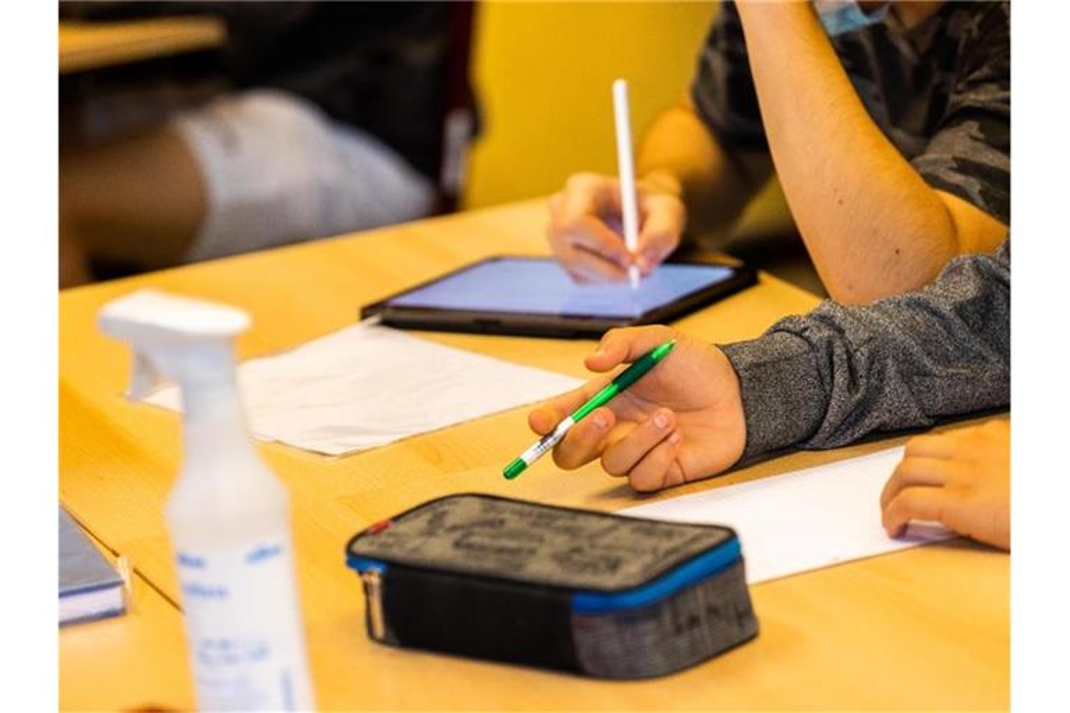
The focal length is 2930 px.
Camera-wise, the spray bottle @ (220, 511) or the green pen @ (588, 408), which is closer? The spray bottle
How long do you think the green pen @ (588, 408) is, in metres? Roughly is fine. 0.12 metres
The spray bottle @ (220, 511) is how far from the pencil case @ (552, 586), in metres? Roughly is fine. 0.18 metres
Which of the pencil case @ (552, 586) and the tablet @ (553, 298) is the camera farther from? The tablet
